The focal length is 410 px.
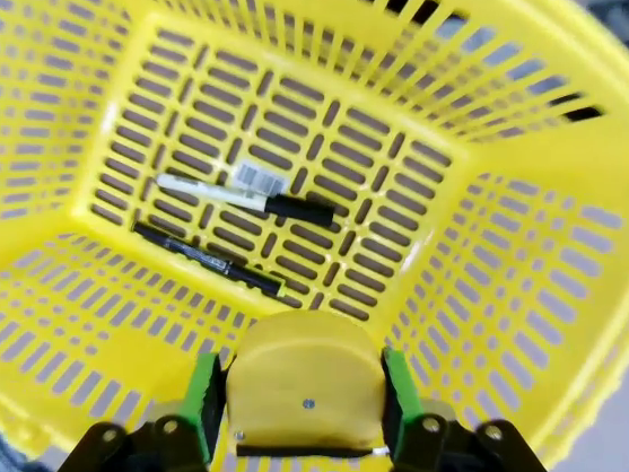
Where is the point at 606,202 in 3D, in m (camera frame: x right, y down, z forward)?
(0.137, -0.016, 0.157)

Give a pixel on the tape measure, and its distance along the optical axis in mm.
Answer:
(306,390), 120 mm

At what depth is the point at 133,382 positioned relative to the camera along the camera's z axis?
0.20 metres

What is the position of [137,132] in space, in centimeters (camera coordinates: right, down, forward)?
(-13.9, -8.3, 29.7)

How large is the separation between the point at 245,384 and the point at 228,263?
0.20 meters

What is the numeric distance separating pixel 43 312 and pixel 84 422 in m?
0.09

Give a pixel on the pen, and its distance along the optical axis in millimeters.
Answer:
[208, 262], 307 millimeters

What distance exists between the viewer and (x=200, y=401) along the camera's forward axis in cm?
10.6

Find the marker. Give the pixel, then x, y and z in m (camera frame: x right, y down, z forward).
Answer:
(239, 195), at (-0.054, -0.029, 0.293)

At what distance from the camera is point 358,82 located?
27.2cm

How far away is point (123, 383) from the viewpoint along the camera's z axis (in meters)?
0.20

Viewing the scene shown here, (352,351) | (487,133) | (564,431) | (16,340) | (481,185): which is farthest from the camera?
(481,185)

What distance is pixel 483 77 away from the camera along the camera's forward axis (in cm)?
17.3

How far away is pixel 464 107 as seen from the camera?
0.725ft

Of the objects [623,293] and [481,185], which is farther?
[481,185]

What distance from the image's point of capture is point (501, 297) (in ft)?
0.69

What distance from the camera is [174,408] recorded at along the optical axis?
103 mm

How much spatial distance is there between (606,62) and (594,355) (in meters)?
0.11

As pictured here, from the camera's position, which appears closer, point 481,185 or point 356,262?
point 481,185

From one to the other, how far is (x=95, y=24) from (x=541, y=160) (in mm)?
295
